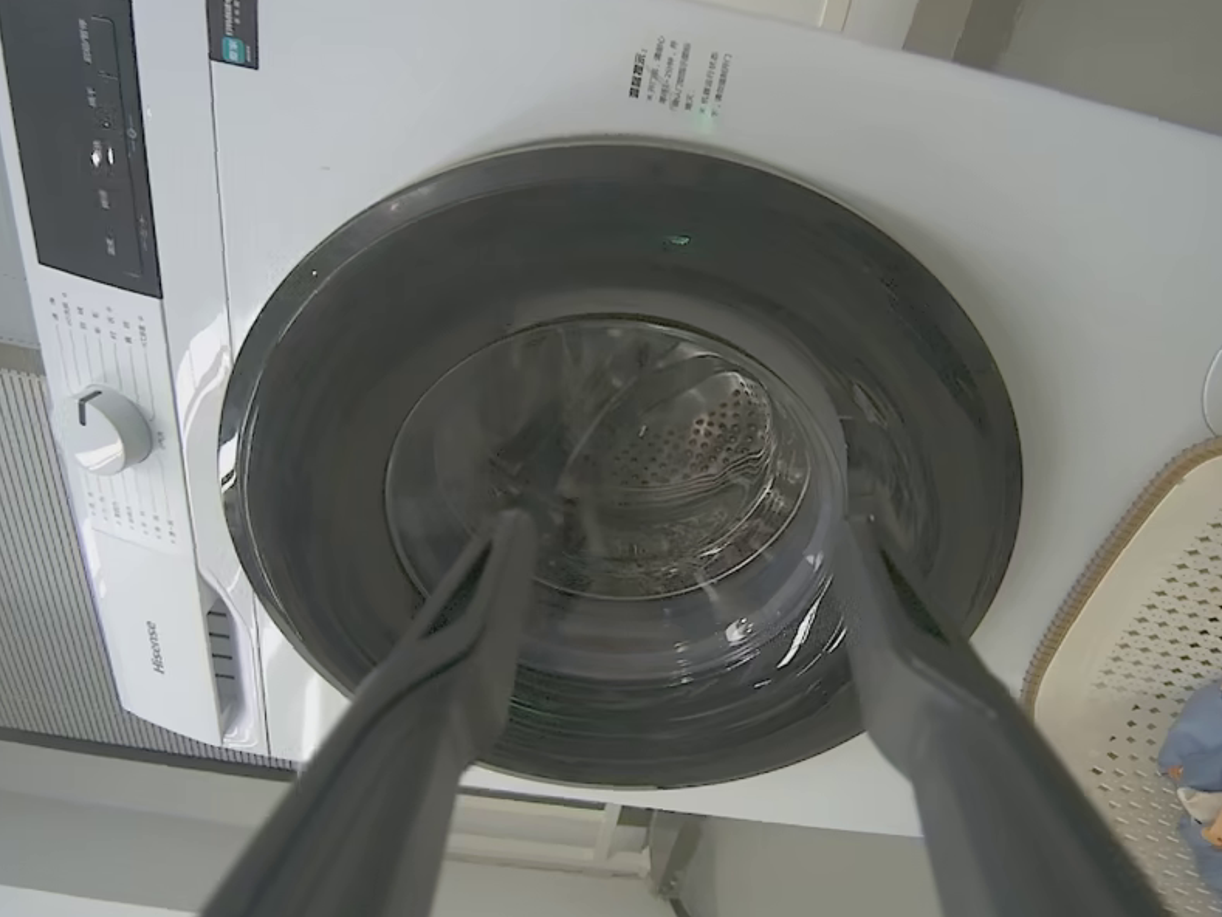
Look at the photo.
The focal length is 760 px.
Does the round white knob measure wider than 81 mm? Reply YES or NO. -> NO
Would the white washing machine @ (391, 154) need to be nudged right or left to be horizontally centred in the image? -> right
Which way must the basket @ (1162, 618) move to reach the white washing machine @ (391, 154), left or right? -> left
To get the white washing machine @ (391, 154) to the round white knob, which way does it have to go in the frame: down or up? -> down
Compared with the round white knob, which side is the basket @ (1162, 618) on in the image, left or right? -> right
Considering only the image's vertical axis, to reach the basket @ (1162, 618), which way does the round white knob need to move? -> down
